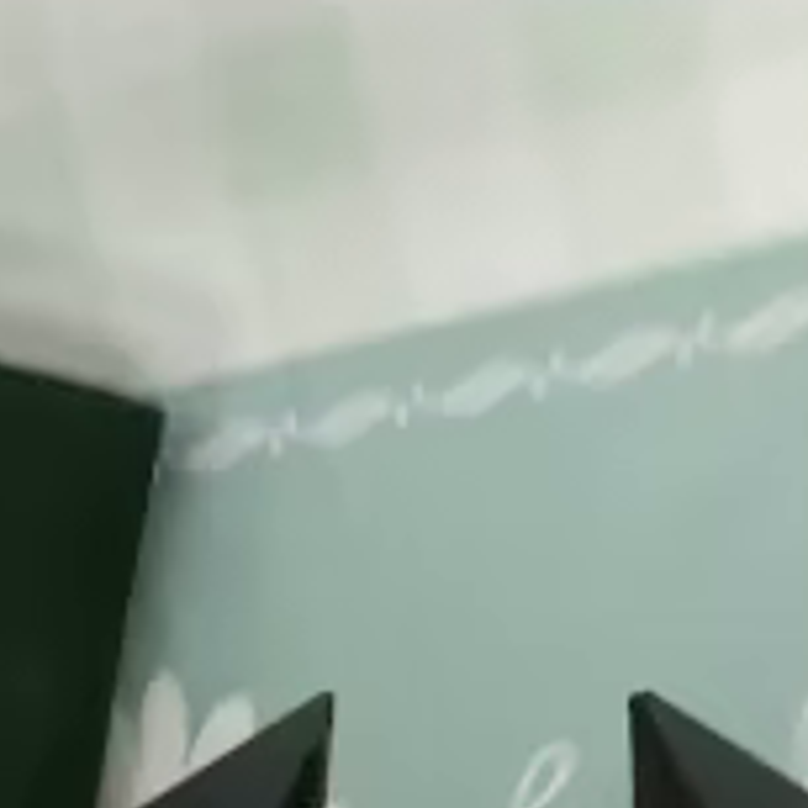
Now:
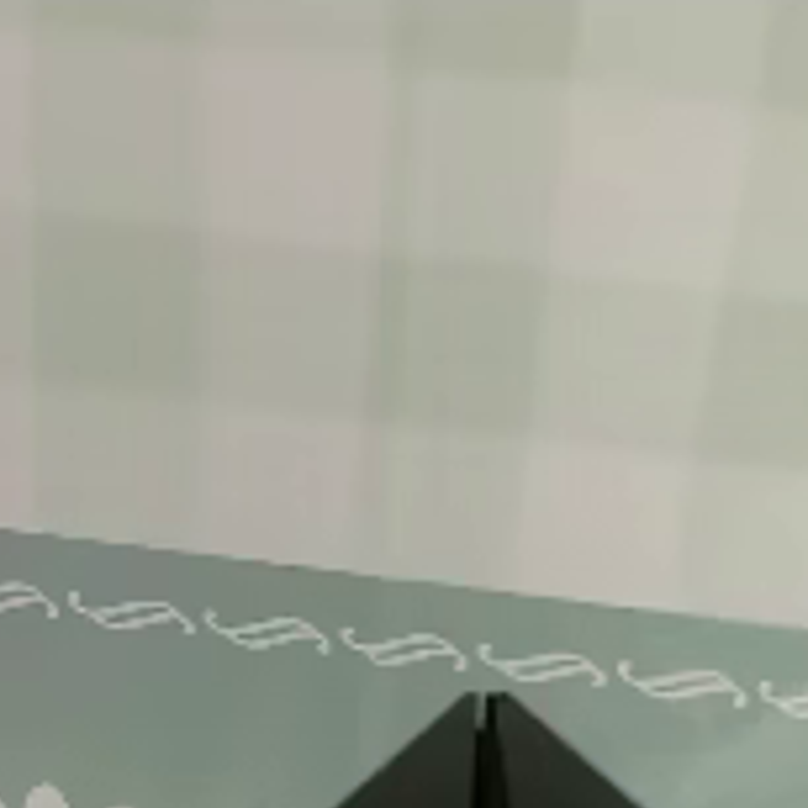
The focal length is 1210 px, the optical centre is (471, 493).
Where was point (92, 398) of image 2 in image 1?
[52, 237]
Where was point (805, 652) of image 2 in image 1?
[788, 252]
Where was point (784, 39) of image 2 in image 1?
out of view
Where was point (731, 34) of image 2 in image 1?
out of view
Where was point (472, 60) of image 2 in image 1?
out of view
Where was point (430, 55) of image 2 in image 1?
out of view
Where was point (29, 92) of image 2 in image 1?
out of view
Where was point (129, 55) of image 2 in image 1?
out of view
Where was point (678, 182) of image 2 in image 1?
out of view
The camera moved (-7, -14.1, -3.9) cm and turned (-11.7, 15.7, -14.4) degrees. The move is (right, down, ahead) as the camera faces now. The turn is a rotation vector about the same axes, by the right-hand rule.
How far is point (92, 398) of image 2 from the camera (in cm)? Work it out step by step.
Match in image 1: (52, 237)
Lens distortion: small
Without the rotation = (52, 237) rotated by (11.7, -15.7, 14.4) degrees = (-288, -268)
Disparity in y = -268 - 398 = -666 px
Pixels from centre = -268 - 493 = -761 px
Depth = (focal length · move down - pixels from centre · move ahead) / disparity = (1210 · (-14.1) - (-761) · (-3.9)) / (-666) = (-17061 - 2967.9) / (-666) = -20028.9 / (-666) = 30.1 cm
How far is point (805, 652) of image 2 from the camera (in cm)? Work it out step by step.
Match in image 1: (788, 252)
Lens distortion: small
Without the rotation = (788, 252) rotated by (11.7, -15.7, 14.4) degrees = (542, 46)
Disparity in y = 46 - 652 = -606 px
Pixels from centre = 46 - 493 = -447 px
Depth = (focal length · move down - pixels from centre · move ahead) / disparity = (1210 · (-14.1) - (-447) · (-3.9)) / (-606) = (-17061 - 1743.3) / (-606) = -18804.3 / (-606) = 31.0 cm
